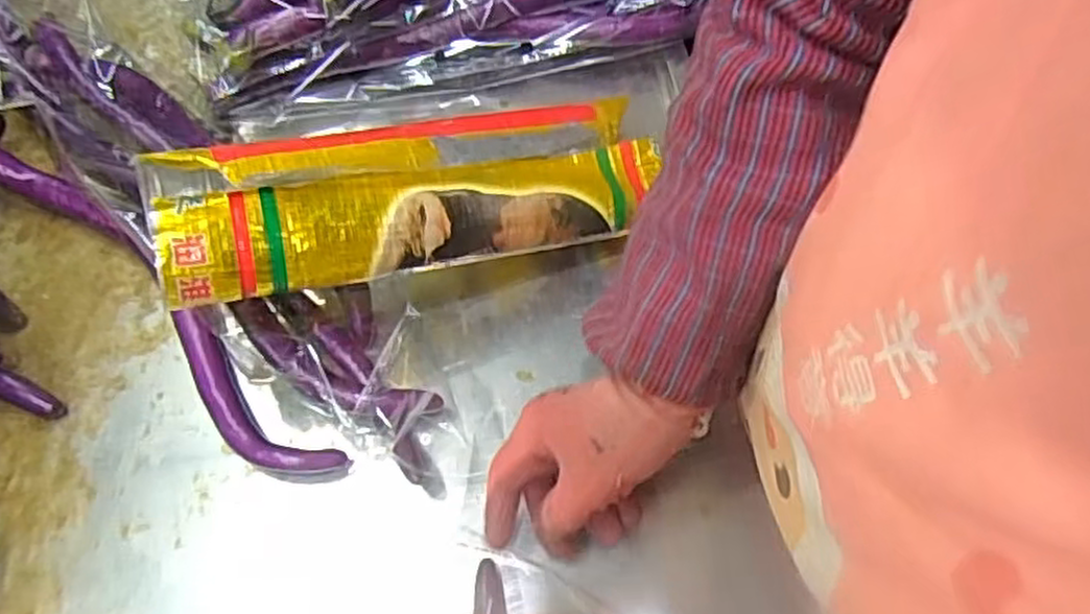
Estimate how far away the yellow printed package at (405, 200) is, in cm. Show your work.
Edge pixels: (152, 236), (661, 161)
True size ~ 32.3 cm
Size in pixels = sqrt((661 - 152)**2 + (236 - 161)**2) = 514 px
Focal length ~ 790 px
Distance = focal length * true size / size in pixels = 790 * 32.3 / 514 = 49.6 cm
